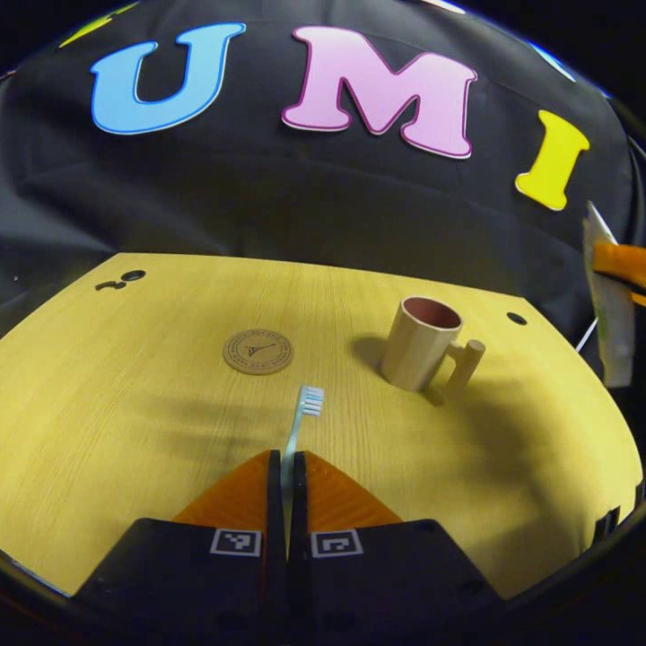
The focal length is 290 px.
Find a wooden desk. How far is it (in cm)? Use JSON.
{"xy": [93, 413], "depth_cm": 25.3}
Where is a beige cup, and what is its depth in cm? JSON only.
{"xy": [419, 344], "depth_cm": 29.5}
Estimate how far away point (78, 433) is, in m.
0.23
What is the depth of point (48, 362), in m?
0.30
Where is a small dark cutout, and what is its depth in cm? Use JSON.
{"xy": [136, 275], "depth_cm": 53.3}
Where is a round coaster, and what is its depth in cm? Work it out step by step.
Position in the image: (257, 351)
Opposite edges: (223, 347), (293, 356)
Apparent size = sqrt((293 - 223)^2 + (356 - 347)^2) = 71 px
True size ≈ 9.4 cm
Depth = focal length * true size / apparent size = 290 * 9.4 / 71 = 38.4 cm
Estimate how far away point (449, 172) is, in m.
0.42
